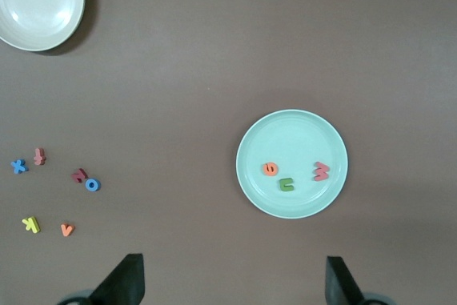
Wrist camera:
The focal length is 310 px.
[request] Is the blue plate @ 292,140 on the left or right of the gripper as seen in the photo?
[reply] right
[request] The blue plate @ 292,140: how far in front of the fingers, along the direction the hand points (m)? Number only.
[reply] 0.406
